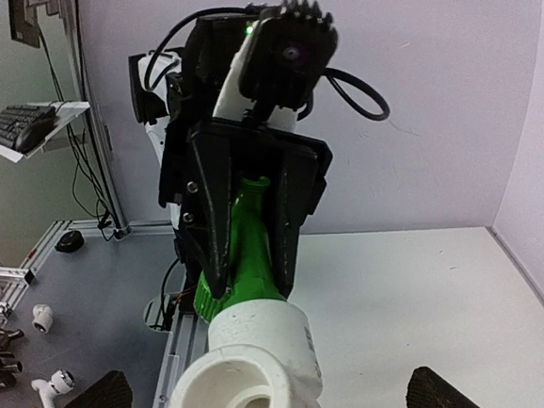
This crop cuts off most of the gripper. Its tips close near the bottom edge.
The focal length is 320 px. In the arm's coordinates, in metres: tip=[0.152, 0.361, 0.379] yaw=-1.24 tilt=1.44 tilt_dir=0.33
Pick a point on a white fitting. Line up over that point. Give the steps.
White fitting: at (246, 398)
Going straight down, the gripper lands at: (277, 389)
Offset right in the image ≈ -0.009 m
Offset up in the image ≈ -0.008 m
Image right, in the arm's axes = (cos(yaw), sin(yaw)) = (cos(-1.24), sin(-1.24)) = (0.325, -0.946)
Image up, in the arm's axes = (-sin(yaw), cos(yaw)) = (0.946, 0.325)
Move = offset right × image right + offset up × image up = -0.009 × (0.325, -0.946) + (-0.008) × (0.946, 0.325) = (-0.010, 0.006) m
Target = tip + move = (0.152, 0.361) + (-0.010, 0.006) = (0.142, 0.367) m
Length of the move = √((-0.010)² + 0.006²) = 0.012 m
Already lined up (within 0.02 m)? 0.012 < 0.02, so yes
